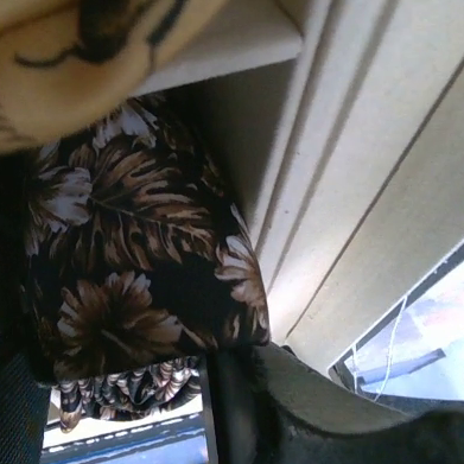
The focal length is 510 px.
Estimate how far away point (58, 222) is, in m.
0.087
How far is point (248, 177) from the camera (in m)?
0.100
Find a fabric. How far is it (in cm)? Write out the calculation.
Pixel: (142, 287)
Endpoints: (26, 256), (239, 213)
Apparent span = √((239 - 26)² + (256 - 213)²) = 217 px
Physical span ≈ 3.9 cm
Depth = focal length × physical span / apparent span = 510 × 3.9 / 217 = 9.2 cm
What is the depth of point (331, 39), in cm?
6.7
